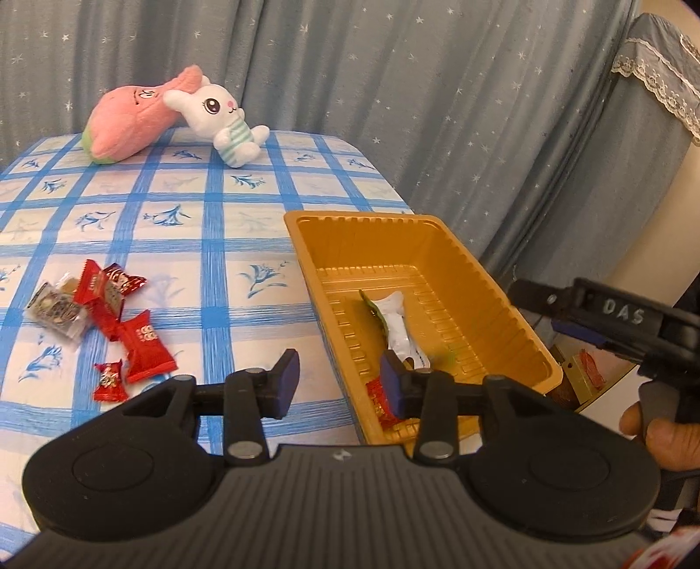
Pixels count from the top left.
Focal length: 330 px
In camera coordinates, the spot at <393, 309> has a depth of 34.2 cm.
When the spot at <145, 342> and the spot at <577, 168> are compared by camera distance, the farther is the spot at <577, 168>.
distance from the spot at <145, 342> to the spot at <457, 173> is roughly 109.9 cm
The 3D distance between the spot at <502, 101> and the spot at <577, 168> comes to 40.2 cm.
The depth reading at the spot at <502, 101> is 87.3 cm.
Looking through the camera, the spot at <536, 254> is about 116.3 cm away.
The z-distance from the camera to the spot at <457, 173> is 107.0 cm.
